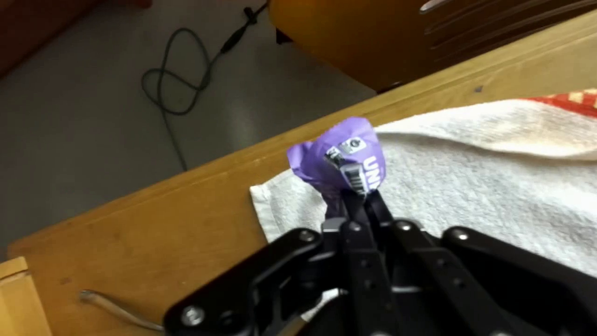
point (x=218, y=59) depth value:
121 centimeters
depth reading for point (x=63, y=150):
154 centimeters
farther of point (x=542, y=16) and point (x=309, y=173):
point (x=542, y=16)
